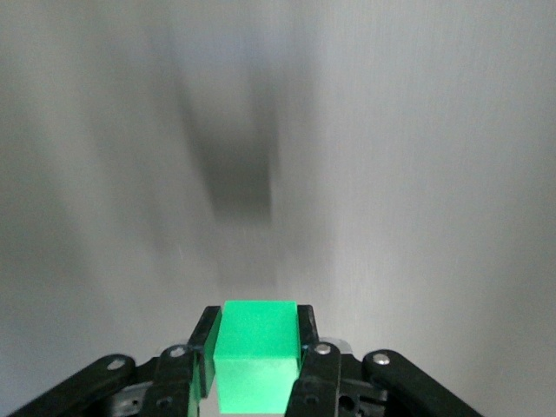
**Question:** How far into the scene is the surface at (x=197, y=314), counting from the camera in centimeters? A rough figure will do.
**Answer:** 25 cm

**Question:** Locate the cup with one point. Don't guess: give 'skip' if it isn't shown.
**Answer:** skip

